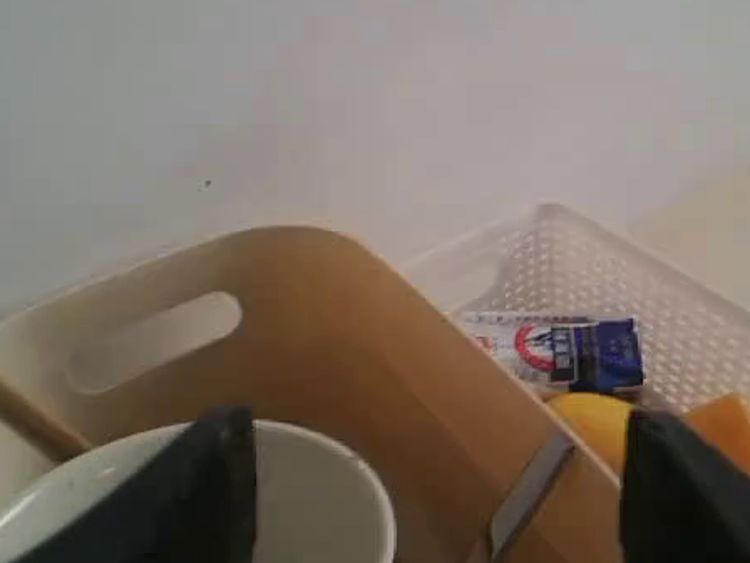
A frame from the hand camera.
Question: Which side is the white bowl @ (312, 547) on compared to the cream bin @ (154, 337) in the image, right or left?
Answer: Right.

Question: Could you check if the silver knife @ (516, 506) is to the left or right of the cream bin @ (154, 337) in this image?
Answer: Right.

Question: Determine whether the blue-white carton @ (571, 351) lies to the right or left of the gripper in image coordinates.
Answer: Right.

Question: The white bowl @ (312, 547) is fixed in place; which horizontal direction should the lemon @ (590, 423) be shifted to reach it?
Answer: Left.

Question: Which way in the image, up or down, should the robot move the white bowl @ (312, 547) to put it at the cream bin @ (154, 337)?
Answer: Up.

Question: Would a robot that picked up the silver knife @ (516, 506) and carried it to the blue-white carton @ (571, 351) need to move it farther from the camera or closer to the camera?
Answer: Farther.

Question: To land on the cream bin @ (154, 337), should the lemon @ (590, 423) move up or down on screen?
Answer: Up.

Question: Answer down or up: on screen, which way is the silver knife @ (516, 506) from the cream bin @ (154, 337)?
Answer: Down.

